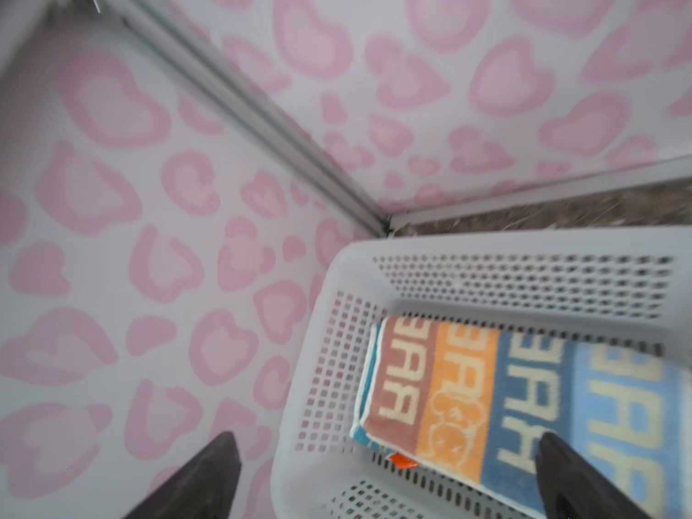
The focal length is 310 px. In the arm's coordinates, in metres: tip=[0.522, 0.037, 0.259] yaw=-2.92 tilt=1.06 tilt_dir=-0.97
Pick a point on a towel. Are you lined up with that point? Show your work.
Towel: at (464, 391)
Where the gripper would land if lowered straight down: (523, 447)
Error right in the image ≈ -0.043 m
Error up in the image ≈ 0.044 m
Image right, in the arm's axes = (cos(yaw), sin(yaw)) = (cos(-2.92), sin(-2.92)) = (-0.976, -0.220)
Image up, in the arm's axes = (-sin(yaw), cos(yaw)) = (0.220, -0.976)
Move = error right · image right + error up · image up = -0.043 · (-0.976, -0.220) + 0.044 · (0.220, -0.976) = (0.052, -0.033) m
Target = tip + move = (0.522, 0.037) + (0.052, -0.033) = (0.574, 0.004) m
Length of the move = √(0.052² + (-0.033)²) = 0.062 m
Lined up (within 0.02 m)? 0.062 ≥ 0.02, so no
